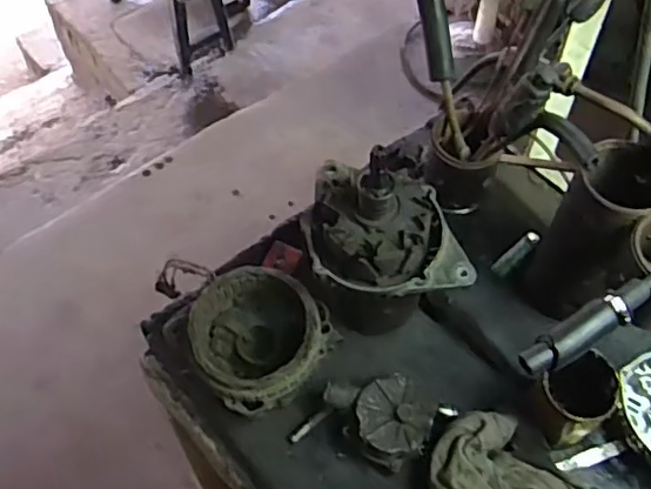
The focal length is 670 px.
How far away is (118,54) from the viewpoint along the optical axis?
9.093ft

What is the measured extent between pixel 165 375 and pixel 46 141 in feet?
6.793

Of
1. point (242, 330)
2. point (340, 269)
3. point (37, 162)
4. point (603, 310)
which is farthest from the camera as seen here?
point (37, 162)

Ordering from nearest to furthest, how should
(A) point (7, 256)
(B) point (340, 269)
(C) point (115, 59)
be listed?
1. (B) point (340, 269)
2. (A) point (7, 256)
3. (C) point (115, 59)

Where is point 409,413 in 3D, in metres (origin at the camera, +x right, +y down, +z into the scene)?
(0.087, 0.171, 0.694)

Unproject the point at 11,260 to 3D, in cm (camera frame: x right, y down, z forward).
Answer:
(-84.8, 3.9, 192.2)

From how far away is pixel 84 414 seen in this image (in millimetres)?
1521

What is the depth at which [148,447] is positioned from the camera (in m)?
1.515

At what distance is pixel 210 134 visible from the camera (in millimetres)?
2108

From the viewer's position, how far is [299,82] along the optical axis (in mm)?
2099

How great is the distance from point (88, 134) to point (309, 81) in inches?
37.30

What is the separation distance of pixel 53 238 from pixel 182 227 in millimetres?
377

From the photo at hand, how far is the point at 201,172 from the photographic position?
6.842 feet

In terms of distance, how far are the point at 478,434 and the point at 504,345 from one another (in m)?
0.134

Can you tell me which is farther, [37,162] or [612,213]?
[37,162]

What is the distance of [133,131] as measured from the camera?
255.1cm

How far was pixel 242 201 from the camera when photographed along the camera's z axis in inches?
75.63

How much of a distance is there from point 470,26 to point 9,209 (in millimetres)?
1711

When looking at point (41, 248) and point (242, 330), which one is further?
point (41, 248)

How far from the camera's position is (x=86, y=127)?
2601 millimetres

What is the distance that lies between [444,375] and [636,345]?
0.240m

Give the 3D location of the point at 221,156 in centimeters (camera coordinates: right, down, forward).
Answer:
(-31.7, -27.1, 209.6)

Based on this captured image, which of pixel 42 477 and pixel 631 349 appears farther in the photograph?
pixel 42 477
